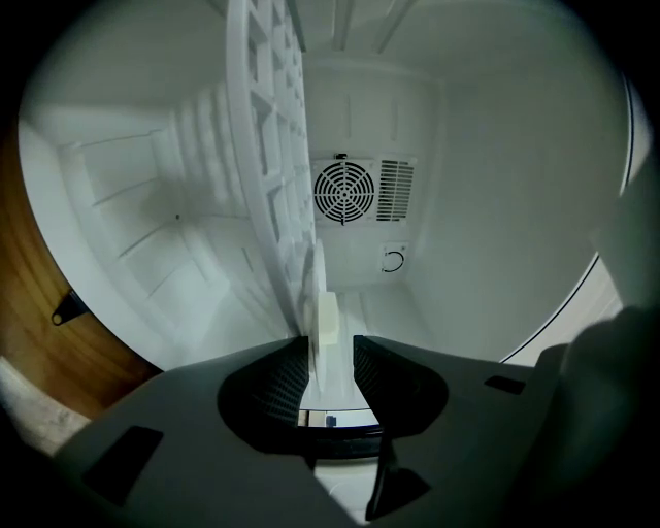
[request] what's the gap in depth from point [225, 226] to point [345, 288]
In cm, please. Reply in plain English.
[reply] How much farther point [345, 288] is than point [225, 226] from the camera: 7.6 centimetres.
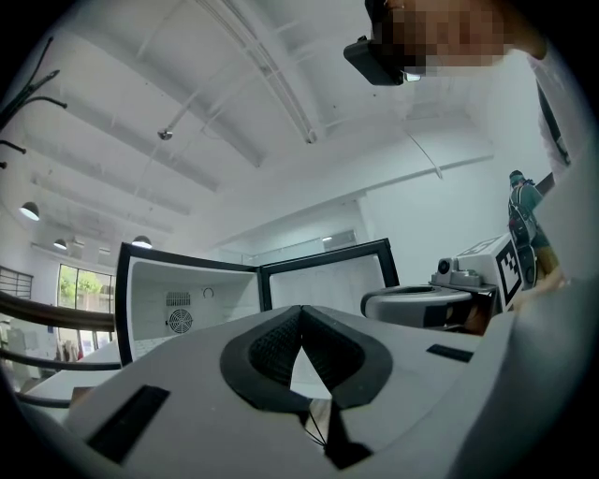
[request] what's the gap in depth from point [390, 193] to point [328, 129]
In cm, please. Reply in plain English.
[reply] How much farther point [328, 129] is than point [390, 193] from the camera: 49.5 centimetres.
